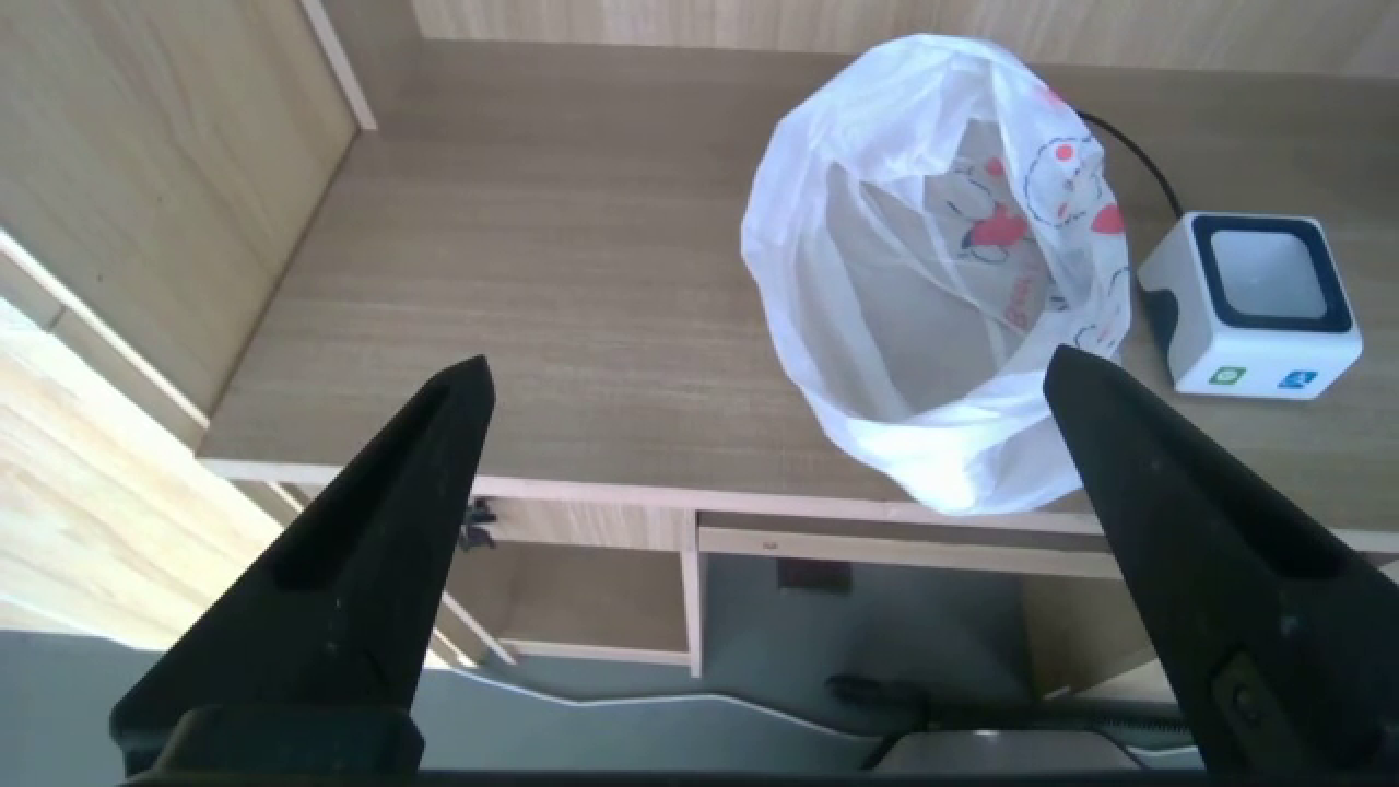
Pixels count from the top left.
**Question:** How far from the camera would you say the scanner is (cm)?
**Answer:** 45.5

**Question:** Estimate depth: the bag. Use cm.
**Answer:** 54.0

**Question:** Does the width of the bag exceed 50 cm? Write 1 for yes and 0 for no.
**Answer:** 0

